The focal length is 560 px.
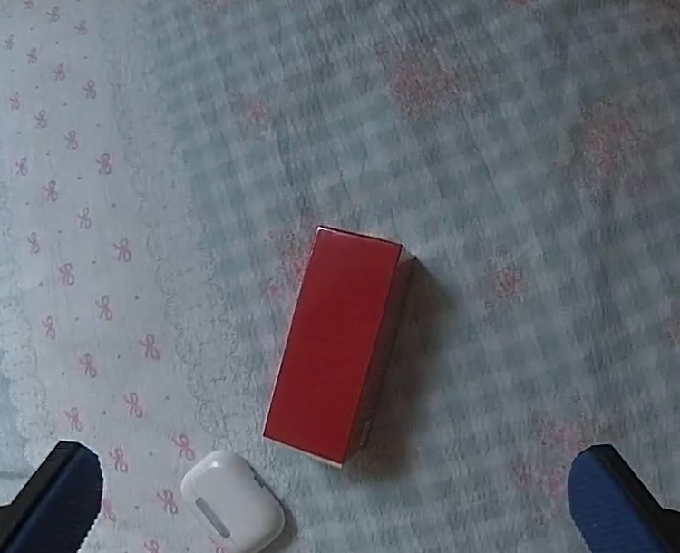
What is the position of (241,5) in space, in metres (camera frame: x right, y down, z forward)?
(-0.062, -0.172, 0.320)

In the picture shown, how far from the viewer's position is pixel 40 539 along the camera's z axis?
81 millimetres

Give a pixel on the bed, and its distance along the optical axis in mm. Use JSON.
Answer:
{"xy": [511, 80], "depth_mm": 273}

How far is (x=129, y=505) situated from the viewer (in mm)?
303

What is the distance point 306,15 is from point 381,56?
57mm

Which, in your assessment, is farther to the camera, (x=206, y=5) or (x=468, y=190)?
(x=206, y=5)

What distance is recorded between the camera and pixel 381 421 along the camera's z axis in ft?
0.89

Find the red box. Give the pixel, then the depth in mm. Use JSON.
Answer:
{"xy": [342, 345], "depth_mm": 243}

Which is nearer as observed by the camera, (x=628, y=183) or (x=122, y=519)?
(x=628, y=183)

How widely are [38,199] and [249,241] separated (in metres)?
0.17

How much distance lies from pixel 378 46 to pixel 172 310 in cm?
19.0

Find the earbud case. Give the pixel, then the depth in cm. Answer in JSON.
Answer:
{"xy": [237, 515], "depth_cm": 27.0}

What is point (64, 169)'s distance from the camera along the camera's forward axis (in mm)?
339

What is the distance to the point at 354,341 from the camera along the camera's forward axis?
0.24 metres

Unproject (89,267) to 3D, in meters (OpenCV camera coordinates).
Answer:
(-0.157, -0.006, 0.325)

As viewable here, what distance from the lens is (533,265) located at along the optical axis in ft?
0.85

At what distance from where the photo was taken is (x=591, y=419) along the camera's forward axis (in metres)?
0.24

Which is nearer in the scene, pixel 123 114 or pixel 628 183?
pixel 628 183

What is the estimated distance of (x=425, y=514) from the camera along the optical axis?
260 mm

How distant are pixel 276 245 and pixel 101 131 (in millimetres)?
152
